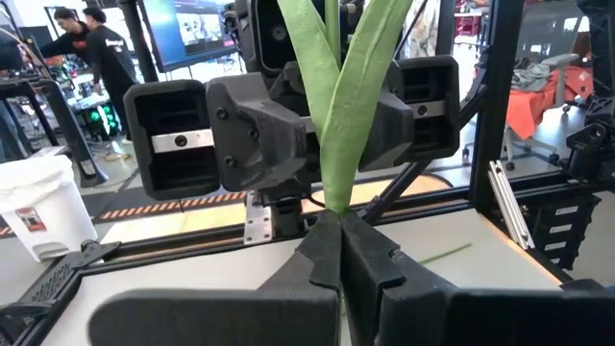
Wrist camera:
Q1. Not the pixel distance, the real one: how far is the spot at pixel (489, 182) from the spot at pixel (46, 140)? Reply in plain English.
A1. It comes to 14.3 feet.

Q2. I'm trying to tell which is farther from the camera, the spot at pixel (503, 180) or the spot at pixel (547, 125). Reply in plain English.
A2. The spot at pixel (547, 125) is the farther one.

Q3. Estimate how far from the lens the spot at pixel (489, 182) is. Reply in plain English.
A3. Somewhere near 1.8 feet.

Q4. How far off is the spot at pixel (34, 183) from whoever took this picture? Reply in plain English.
A4. 5.5 feet, roughly.

